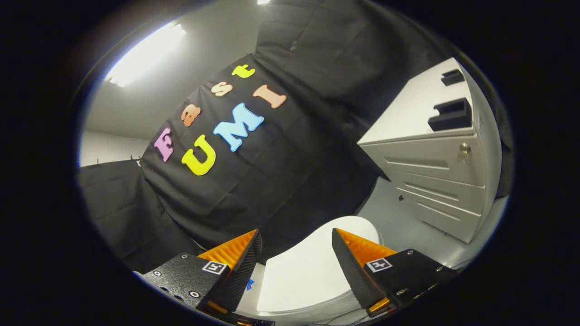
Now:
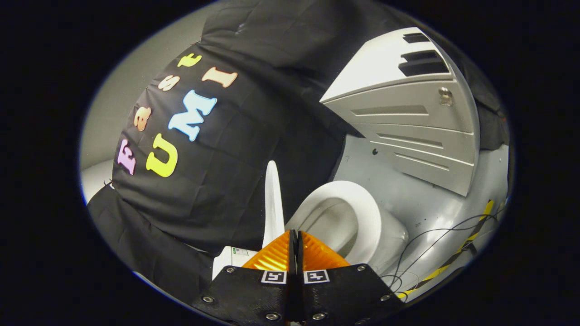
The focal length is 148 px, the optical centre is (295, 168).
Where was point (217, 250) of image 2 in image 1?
hidden
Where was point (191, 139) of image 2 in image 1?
[232, 149]
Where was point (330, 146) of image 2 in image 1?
[360, 184]
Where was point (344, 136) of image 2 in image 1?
[375, 178]
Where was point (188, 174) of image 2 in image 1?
[220, 179]
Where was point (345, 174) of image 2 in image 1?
[366, 213]
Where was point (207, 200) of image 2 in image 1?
[229, 208]
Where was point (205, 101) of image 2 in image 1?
[252, 117]
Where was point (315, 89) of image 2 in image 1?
[356, 126]
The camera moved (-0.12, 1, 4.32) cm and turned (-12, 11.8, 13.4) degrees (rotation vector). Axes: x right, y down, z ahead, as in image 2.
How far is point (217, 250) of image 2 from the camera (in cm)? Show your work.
Same point in image 1: hidden, so can't triangulate
Depth by eye ~ 92.1 cm
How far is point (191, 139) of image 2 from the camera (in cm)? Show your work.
Same point in image 1: (232, 149)
Lens distortion: too large to triangulate
Depth by eye ~ 86.2 cm
